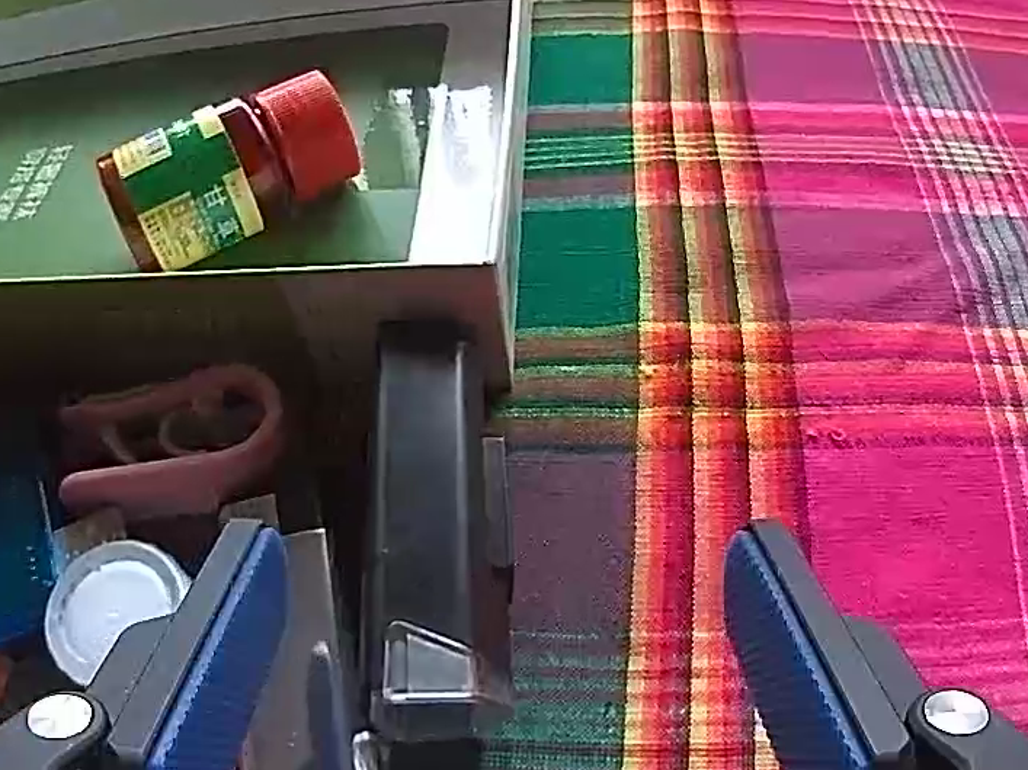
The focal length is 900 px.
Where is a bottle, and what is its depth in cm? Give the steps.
Pixel: (192, 186)
Endpoints: (118, 221), (348, 119)
Span in pixels = √((348 − 118)² + (221 − 119)²) = 252 px
Physical span ≈ 5.5 cm
Distance = focal length × physical span ÷ span in pixels = 900 × 5.5 ÷ 252 = 19.6 cm
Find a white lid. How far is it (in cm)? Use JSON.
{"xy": [119, 586], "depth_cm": 13.3}
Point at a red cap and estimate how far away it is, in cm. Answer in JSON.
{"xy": [304, 114], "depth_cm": 18.9}
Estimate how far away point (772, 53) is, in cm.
23.7
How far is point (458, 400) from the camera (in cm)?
14.3
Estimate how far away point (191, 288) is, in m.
0.15
